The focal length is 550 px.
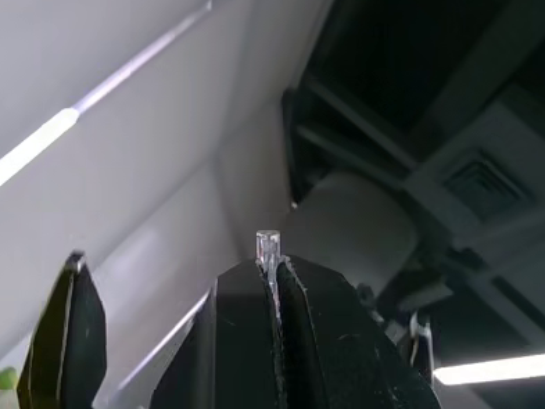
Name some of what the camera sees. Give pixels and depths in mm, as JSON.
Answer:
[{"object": "held fuse", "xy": [268, 244], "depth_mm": 103}]

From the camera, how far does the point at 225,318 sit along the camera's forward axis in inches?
2.85

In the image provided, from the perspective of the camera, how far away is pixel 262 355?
0.066 m

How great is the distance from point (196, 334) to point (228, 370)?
0.040ft

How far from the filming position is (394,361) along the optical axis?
6.8 cm

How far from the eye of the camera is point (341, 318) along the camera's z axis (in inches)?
2.91

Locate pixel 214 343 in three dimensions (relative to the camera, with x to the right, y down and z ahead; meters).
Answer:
(-0.007, 0.018, 0.068)

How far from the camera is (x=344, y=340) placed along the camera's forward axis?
7.0cm

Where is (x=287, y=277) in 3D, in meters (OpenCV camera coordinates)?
(0.002, 0.012, 0.089)

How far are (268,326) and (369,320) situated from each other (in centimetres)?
1.4

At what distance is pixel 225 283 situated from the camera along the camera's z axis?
8.1 centimetres

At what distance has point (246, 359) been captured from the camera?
6.5 cm

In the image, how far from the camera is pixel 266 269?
9.5 cm
